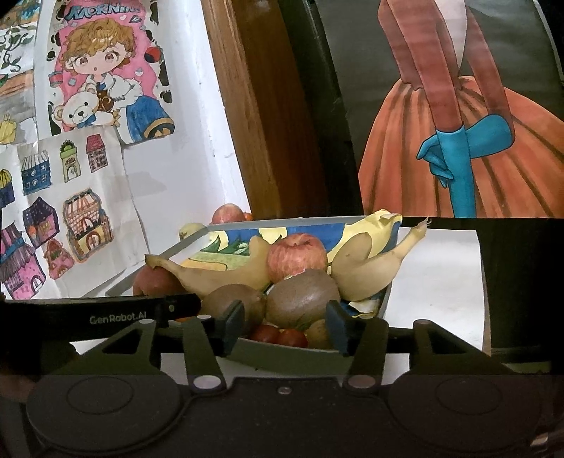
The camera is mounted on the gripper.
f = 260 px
Prompt: Which would the camera see as farther away: point column 125, row 75 or point column 448, row 365?
A) point column 448, row 365
B) point column 125, row 75
Response: B)

Prompt: What is the depth value of the pink cartoon poster at column 102, row 70?
A) 0.312 meters
B) 0.158 meters
Response: A)

Prompt: Please estimate how far the pink cartoon poster at column 102, row 70 lies from point column 478, row 316.
A) 0.414 meters
B) 0.637 meters
Response: B)

Prompt: Can you tell if point column 448, row 232 is closer to the camera than point column 241, row 425?
A) No
B) Yes
Response: A)

Prompt: Can you tell me whether point column 498, row 272 or point column 293, row 358 is closer to the camera?
A) point column 293, row 358
B) point column 498, row 272
Response: A)

Prompt: For this image, determine the depth of point column 478, row 316.
A) 0.179 meters
B) 0.107 meters
C) 0.038 meters
D) 0.064 meters
Response: A)

Prompt: What distance is there between point column 293, row 358 and point column 448, row 365?
A) 0.072 meters
B) 0.125 meters
Response: B)

